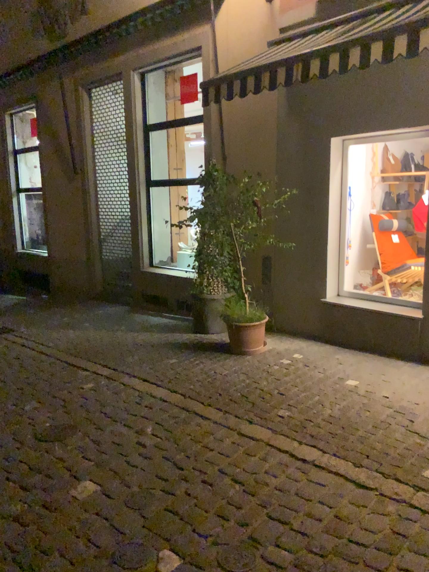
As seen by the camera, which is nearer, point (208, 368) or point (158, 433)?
point (158, 433)

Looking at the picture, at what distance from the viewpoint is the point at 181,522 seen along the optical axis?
2.44m

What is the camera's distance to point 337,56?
11.3 ft

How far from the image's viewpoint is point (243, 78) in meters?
4.13

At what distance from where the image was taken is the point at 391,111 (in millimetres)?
4523

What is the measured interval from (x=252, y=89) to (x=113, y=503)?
10.9 feet

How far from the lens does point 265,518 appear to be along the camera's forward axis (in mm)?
2459

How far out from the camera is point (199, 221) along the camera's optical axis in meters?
4.62

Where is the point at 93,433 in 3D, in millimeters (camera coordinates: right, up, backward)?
(-860, -1105, -3416)

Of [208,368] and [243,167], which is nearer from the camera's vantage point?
[208,368]

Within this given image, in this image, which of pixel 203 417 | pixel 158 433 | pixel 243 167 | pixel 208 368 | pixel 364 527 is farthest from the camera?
pixel 243 167

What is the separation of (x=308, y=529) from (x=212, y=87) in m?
3.75

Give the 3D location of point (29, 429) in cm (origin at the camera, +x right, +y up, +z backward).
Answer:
(-136, -110, -350)

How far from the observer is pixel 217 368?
15.2 feet

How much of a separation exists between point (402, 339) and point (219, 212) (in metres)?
2.19

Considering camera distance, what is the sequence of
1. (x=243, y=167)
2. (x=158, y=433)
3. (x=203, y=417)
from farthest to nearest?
1. (x=243, y=167)
2. (x=203, y=417)
3. (x=158, y=433)

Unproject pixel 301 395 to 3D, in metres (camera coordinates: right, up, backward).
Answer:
(0.73, -0.96, -3.92)

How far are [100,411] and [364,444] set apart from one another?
6.58 ft

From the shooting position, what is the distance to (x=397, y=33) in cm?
318

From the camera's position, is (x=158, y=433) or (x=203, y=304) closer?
(x=158, y=433)

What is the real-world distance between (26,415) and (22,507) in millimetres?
1243

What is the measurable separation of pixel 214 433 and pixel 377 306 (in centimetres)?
240

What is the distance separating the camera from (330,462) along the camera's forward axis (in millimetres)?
2947
